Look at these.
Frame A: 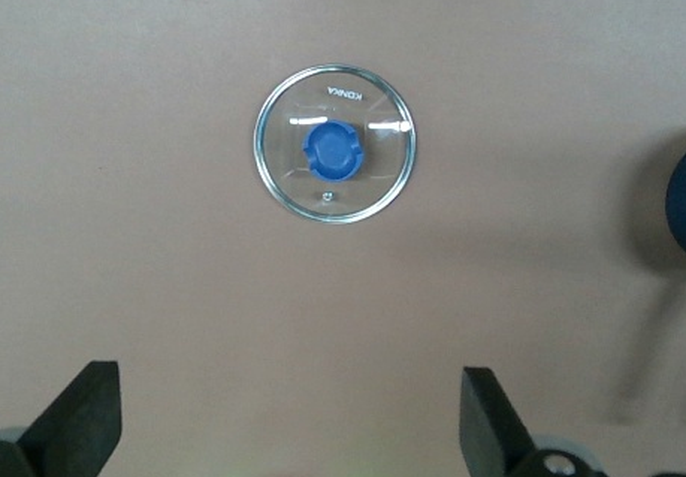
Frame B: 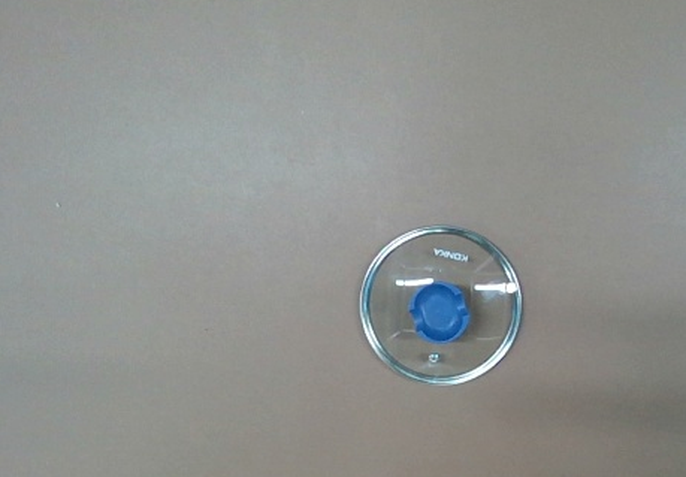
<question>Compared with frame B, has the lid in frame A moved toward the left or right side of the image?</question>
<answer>Left.</answer>
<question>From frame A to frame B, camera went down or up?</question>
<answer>Up.</answer>
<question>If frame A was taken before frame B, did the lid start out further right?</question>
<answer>No.</answer>
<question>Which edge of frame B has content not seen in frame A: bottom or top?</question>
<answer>Top.</answer>
